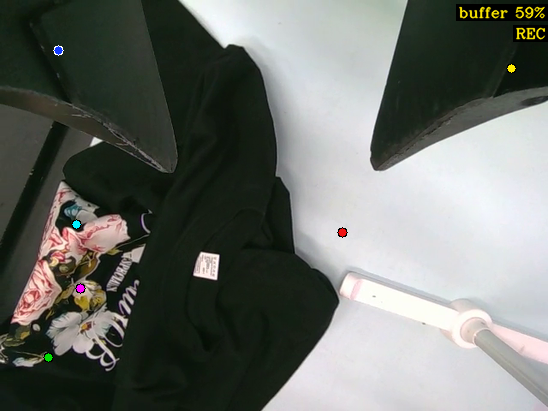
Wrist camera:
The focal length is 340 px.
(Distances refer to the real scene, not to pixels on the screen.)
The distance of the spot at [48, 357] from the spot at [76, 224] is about 14 centimeters.
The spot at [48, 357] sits 33 centimeters from the camera.
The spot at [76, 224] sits 32 centimeters from the camera.
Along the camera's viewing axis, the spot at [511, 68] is 6 centimeters out.
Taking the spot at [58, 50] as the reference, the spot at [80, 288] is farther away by 27 centimeters.
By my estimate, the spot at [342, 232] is 41 centimeters from the camera.
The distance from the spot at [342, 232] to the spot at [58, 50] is 37 centimeters.
